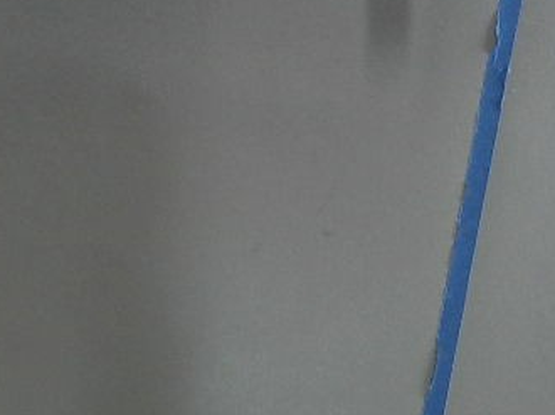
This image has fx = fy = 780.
If you stretched a string from the point at (293, 86) straight to the point at (512, 110), how long would it be in cm? ~9.8 cm.
Depth reading at the point at (512, 110) in cm? ~34.6 cm.
Where along the depth axis is the point at (293, 86), counting from the camera in cm? ~34.2 cm.
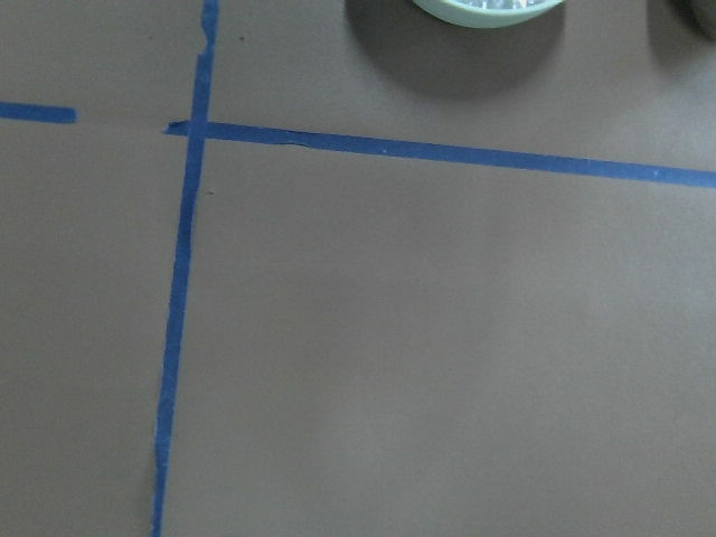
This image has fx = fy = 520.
If you stretched a string from the point at (379, 28) straight to the point at (380, 383), how long would it be in cm? ~21.7 cm.
Depth reading at the point at (676, 455) in cm? ~32.2 cm.
Where along the depth axis is the point at (82, 90), counting from the camera in cm? ~30.9 cm.
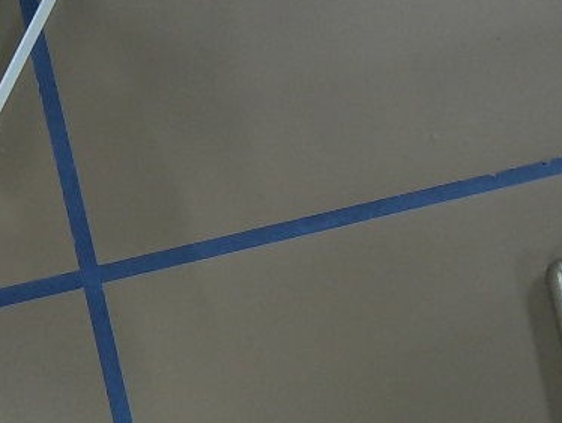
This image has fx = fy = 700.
If you stretched a string from the point at (205, 340) straight to the point at (74, 401), how long would it be in cm? ~7.7 cm.
Depth reading at the point at (205, 340) in cm? ~37.9 cm.
Where along the depth axis is the point at (272, 349), counting from the camera in cm? ~38.1 cm.
